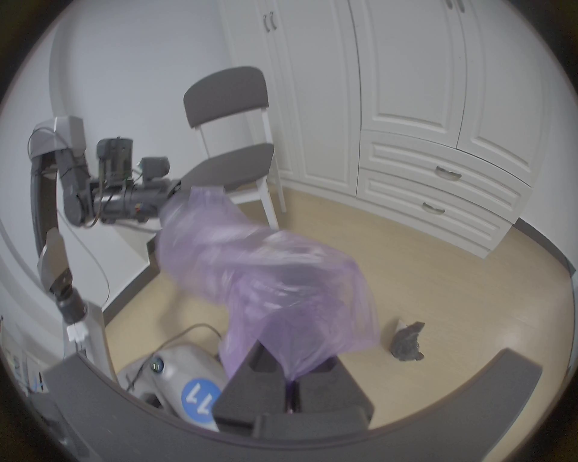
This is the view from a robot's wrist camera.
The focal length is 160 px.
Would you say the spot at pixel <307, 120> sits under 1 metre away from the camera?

yes

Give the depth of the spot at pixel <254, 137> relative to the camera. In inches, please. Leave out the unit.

40.4

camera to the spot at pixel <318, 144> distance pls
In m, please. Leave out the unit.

0.767

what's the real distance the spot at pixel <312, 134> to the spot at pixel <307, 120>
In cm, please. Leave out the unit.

8.1

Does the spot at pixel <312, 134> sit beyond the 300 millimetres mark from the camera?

yes

